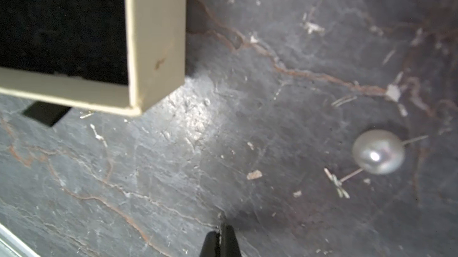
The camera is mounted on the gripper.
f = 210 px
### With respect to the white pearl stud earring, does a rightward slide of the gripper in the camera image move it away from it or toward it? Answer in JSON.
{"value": "toward it"}

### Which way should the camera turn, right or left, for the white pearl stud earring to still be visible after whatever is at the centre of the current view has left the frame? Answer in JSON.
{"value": "right"}

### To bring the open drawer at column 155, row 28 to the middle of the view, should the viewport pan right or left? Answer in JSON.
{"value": "left"}

